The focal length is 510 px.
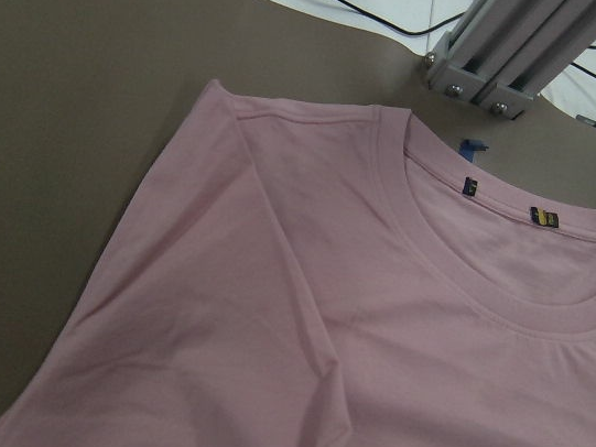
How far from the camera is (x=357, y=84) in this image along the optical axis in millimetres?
324

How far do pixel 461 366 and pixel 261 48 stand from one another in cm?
21.5

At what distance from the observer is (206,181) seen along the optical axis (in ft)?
0.868

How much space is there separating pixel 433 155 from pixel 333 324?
0.421 feet

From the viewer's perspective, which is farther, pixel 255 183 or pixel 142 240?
pixel 255 183

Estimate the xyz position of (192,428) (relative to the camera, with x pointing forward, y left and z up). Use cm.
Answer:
(21.2, 4.4, -8.6)

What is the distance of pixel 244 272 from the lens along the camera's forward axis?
249mm

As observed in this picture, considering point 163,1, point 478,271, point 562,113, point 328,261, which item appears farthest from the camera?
point 562,113

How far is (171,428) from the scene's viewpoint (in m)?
0.210

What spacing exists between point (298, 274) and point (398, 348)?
0.062 m

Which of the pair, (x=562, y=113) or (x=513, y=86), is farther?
(x=562, y=113)

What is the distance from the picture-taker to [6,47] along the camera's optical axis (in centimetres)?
26.7

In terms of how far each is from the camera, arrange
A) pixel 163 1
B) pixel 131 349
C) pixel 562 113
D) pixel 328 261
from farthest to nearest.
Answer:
pixel 562 113 > pixel 163 1 > pixel 328 261 > pixel 131 349

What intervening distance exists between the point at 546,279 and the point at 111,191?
245 millimetres

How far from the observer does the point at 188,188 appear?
0.852 feet

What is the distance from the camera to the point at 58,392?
205mm

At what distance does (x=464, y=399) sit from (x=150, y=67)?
0.242m

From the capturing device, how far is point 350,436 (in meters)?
0.229

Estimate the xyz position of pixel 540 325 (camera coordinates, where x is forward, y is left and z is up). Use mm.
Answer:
(283, -133, -56)

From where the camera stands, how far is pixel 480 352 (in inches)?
10.48

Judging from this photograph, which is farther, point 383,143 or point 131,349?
point 383,143

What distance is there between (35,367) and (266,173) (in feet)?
0.469

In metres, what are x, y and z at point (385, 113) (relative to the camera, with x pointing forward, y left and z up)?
(0.315, -0.053, 0.067)
